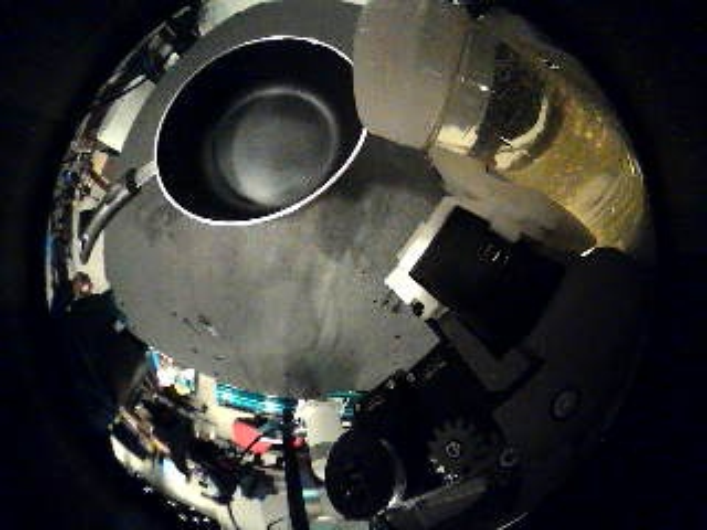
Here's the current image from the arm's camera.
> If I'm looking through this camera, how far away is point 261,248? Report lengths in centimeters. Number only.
20
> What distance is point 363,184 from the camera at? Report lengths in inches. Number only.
8
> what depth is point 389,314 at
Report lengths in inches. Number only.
10
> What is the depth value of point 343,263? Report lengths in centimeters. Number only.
22
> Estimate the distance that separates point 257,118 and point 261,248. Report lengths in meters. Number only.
0.17
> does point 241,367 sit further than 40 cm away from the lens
no
